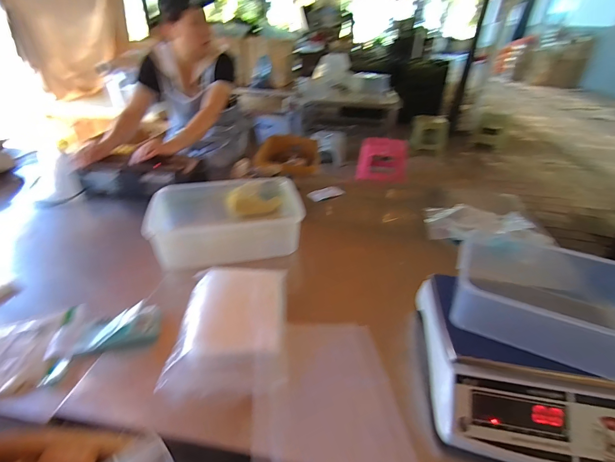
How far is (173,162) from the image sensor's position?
1.114 meters

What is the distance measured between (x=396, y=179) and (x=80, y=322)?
2.072 metres

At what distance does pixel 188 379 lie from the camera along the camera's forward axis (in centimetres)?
53.1

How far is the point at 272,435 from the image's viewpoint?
1.554 feet

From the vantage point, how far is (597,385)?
1.499 feet

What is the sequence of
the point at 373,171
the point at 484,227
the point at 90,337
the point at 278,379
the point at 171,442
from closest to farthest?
the point at 171,442
the point at 278,379
the point at 90,337
the point at 484,227
the point at 373,171

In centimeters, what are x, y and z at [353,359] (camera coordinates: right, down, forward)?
(8.5, 23.8, 58.8)

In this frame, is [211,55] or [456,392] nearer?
[456,392]

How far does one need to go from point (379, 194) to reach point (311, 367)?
203.3cm

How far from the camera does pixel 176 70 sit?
1.289 m

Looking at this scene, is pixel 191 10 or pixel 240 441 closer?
pixel 240 441

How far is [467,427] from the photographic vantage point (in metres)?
0.455

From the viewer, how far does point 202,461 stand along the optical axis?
0.438 meters

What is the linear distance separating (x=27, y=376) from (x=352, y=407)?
1.808ft

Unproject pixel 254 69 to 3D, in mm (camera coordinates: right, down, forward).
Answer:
(-442, -1338, 2637)

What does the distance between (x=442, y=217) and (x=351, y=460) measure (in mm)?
727

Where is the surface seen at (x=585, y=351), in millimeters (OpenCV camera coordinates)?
(392, 169, 447)

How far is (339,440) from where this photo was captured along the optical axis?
487 millimetres

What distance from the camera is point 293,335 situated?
0.603m

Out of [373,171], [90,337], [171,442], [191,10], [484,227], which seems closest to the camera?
[171,442]

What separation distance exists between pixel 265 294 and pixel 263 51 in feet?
7.992

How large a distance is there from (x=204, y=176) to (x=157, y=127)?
1.341 m
